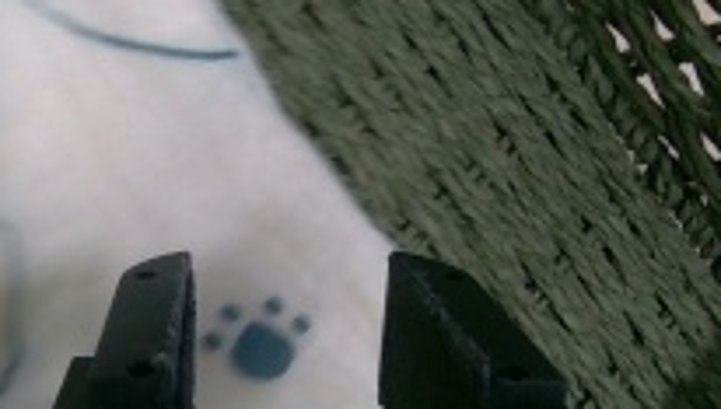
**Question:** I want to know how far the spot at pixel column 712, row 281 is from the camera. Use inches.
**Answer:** 7.4 inches

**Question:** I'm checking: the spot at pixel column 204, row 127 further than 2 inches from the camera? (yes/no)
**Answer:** Yes

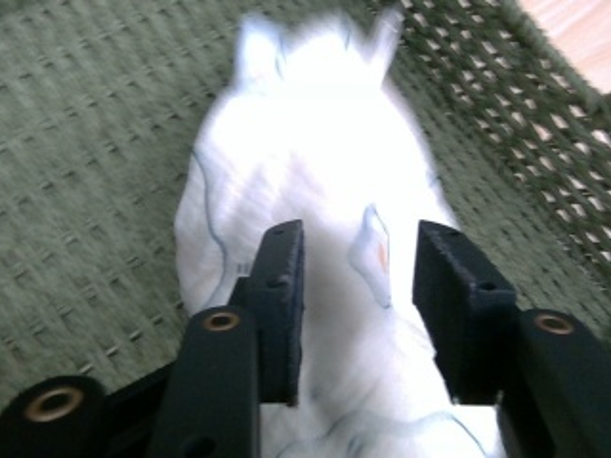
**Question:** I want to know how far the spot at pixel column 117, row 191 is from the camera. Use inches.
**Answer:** 7.6 inches

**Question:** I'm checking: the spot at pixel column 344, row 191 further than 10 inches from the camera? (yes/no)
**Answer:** No

